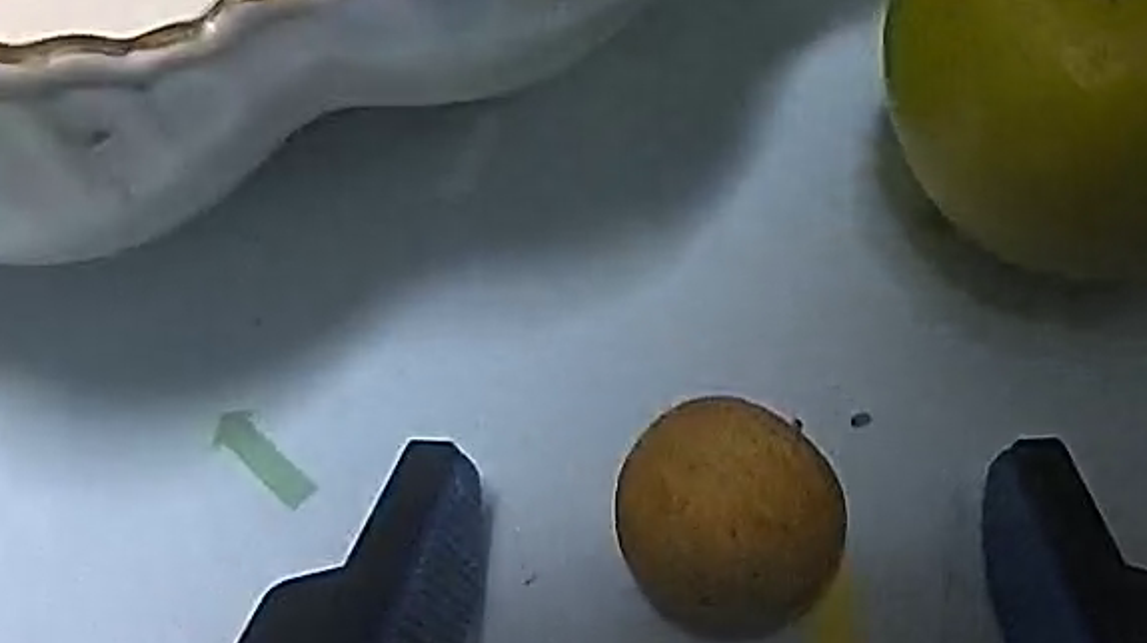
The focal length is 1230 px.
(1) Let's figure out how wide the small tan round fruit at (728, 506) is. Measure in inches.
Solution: 0.9 in
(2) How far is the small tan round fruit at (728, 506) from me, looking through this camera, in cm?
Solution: 10.9 cm
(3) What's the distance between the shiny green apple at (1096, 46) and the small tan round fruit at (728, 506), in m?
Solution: 0.055 m
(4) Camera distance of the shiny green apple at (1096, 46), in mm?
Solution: 113 mm
